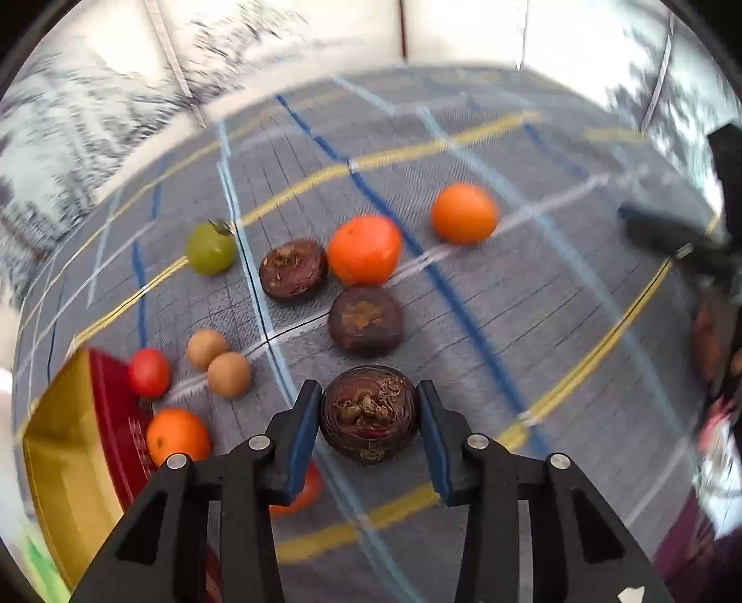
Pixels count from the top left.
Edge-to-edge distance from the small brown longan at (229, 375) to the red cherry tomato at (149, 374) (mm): 38 millimeters
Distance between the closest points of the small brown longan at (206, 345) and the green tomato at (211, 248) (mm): 45 millimeters
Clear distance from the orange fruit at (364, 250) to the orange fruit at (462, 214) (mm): 30 millimeters
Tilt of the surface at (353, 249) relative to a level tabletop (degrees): 17°
